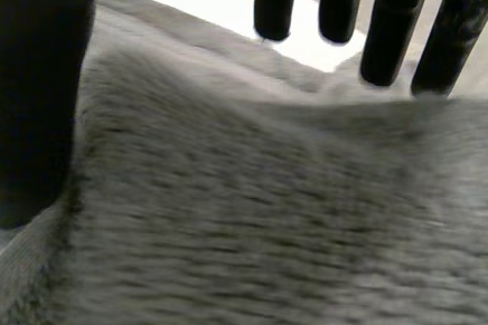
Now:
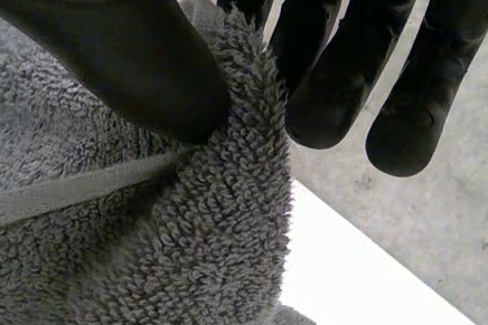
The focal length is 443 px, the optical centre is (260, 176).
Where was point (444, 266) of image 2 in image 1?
out of view
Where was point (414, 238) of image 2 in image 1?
out of view
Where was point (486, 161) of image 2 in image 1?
out of view
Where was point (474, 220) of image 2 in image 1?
out of view
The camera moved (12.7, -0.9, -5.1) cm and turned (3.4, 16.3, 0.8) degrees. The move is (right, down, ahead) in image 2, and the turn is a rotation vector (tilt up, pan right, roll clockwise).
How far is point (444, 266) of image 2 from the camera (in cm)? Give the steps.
Match in image 1: out of view, so can't triangulate
Depth ≈ 69.6 cm
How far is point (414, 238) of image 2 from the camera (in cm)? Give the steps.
Match in image 1: out of view, so can't triangulate
Depth ≈ 70.9 cm
